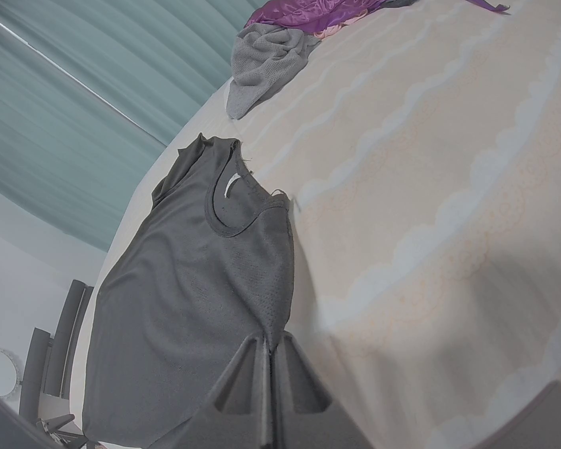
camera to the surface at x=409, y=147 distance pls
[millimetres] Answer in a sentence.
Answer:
The surface at x=409, y=147 appears at a camera distance of 116 millimetres.
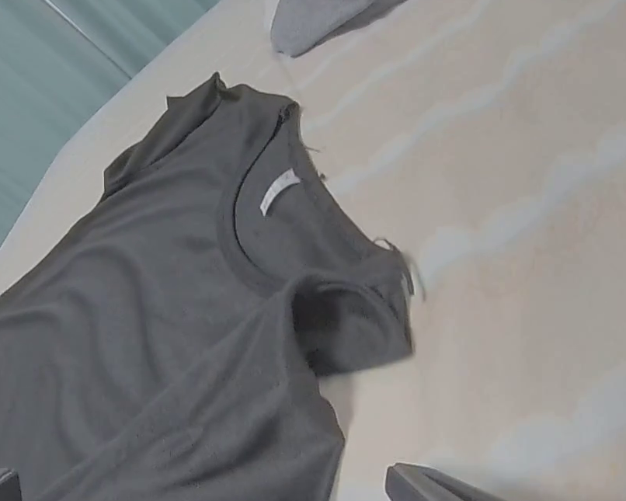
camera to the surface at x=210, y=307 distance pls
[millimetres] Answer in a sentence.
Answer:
The surface at x=210, y=307 appears at a camera distance of 213 millimetres.
